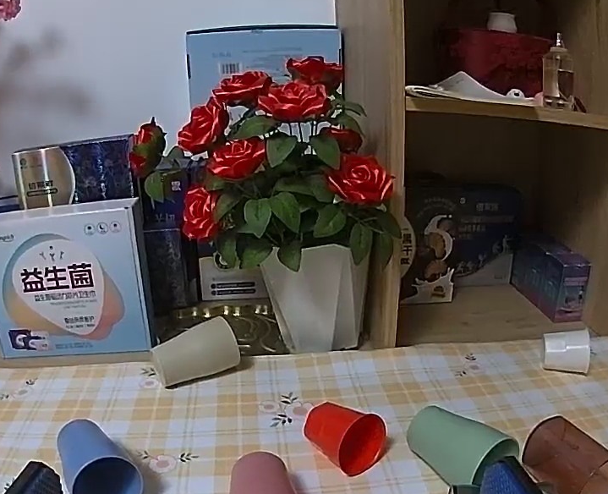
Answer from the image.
Q1. What distance separates the small white cup located at (565,353) from the camera?
A1. Somewhere near 0.644 m.

Q2. Distance of the green cup located at (457,443) from the lens?
A2. The green cup located at (457,443) sits about 0.442 m away.

Q3. What distance is the beige cup located at (197,353) from the camera at?
A3. Its depth is about 0.638 m.

Q4. I'd like the distance from the camera to the surface at (223,268).
A4. The depth is 0.948 m.

Q5. What's the distance from my viewpoint to the surface at (450,340)?
A5. That's 0.808 m.

Q6. I'd like the distance from the camera to the red cup located at (347,437).
A6. It's about 0.506 m away.

Q7. Estimate the true distance between the green cup located at (457,443) and the beige cup located at (197,353).
A7. Around 0.344 m, point to point.

